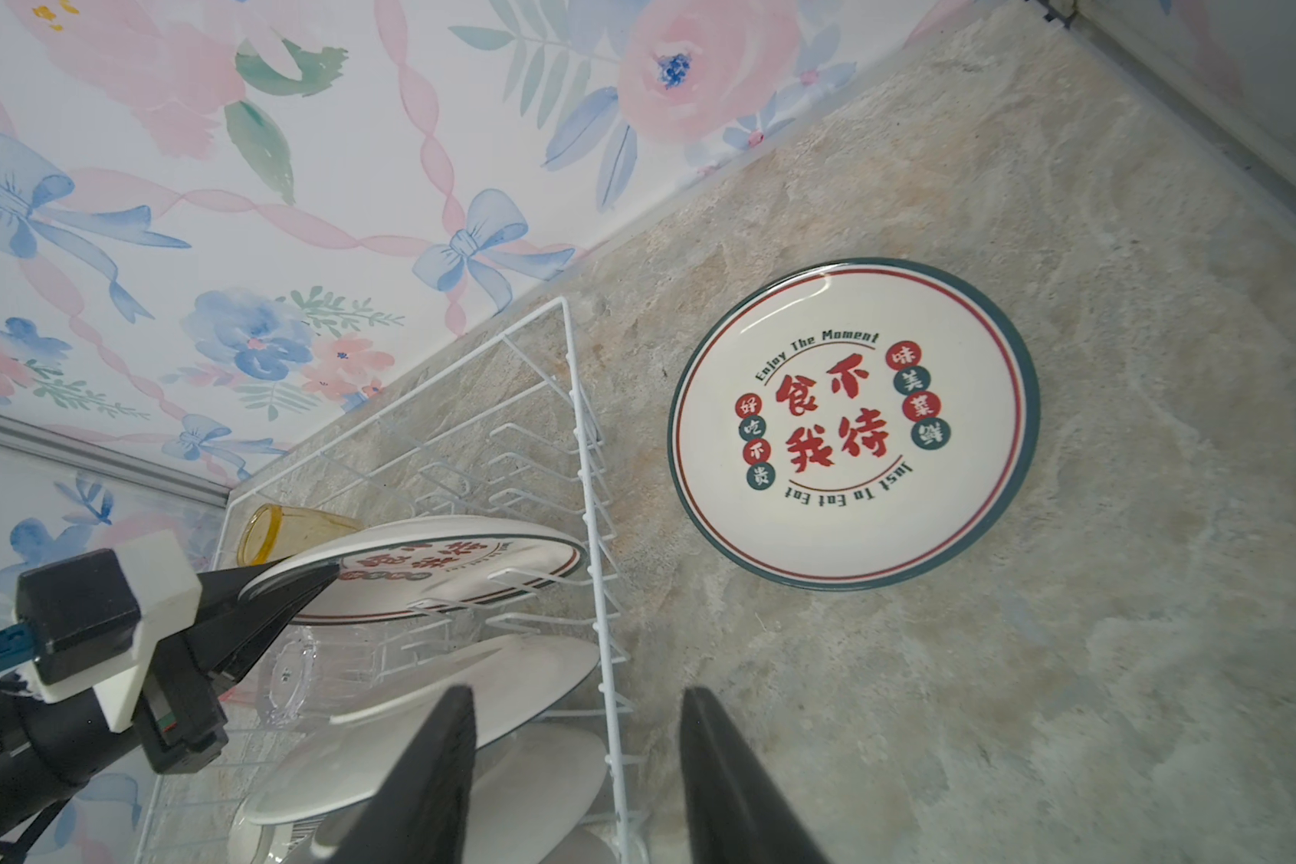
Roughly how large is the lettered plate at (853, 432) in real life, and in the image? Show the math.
Physical size ≈ 19.2 cm
Opposite edges: (853, 261), (853, 589)
Size in pixels = 589 - 261 = 328 px
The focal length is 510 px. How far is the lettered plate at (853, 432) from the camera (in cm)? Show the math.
Depth = focal length * physical size / size in pixels = 510 * 19.2 / 328 = 29.9 cm
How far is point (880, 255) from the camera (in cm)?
34.8
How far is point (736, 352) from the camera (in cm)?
36.9
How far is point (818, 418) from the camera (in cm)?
32.6
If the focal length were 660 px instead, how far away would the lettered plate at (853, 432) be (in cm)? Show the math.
Depth = focal length * physical size / size in pixels = 660 * 19.2 / 328 = 38.6 cm
